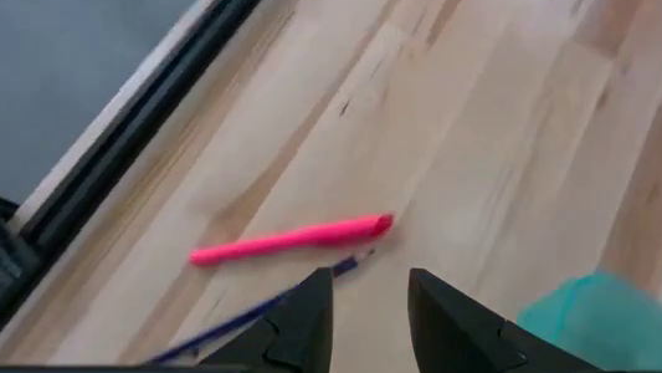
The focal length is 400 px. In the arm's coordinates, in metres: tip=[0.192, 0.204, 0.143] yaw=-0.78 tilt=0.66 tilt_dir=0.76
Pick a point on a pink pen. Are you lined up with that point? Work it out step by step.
Pink pen: at (291, 241)
Going straight down, the gripper lands at: (353, 324)
Error right in the picture ≈ -0.040 m
Error up in the picture ≈ 0.053 m
Picture right, in the arm's axes = (cos(yaw), sin(yaw)) = (cos(-0.78), sin(-0.78)) = (0.711, -0.703)
Picture up, in the arm's axes = (-sin(yaw), cos(yaw)) = (0.703, 0.711)
Move = error right × picture right + error up × picture up = -0.040 × (0.711, -0.703) + 0.053 × (0.703, 0.711) = (0.009, 0.066) m
Goal = tip + move = (0.192, 0.204) + (0.009, 0.066) = (0.201, 0.270) m
Length of the move = √(0.009² + 0.066²) = 0.067 m
Lined up (within 0.02 m)? 0.067 ≥ 0.02, so no
